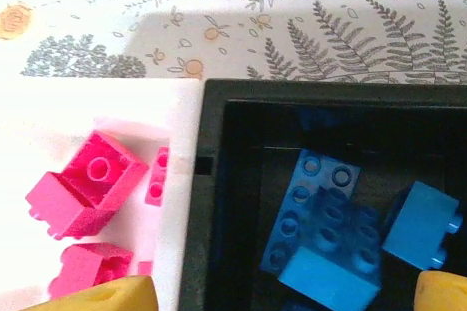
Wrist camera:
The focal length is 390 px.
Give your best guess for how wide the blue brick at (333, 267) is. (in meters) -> 0.033 m.
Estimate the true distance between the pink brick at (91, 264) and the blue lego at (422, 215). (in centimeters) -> 15.8 cm.
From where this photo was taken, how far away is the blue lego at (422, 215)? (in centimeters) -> 15.8 cm.
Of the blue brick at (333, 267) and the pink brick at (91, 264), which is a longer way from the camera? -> The pink brick.
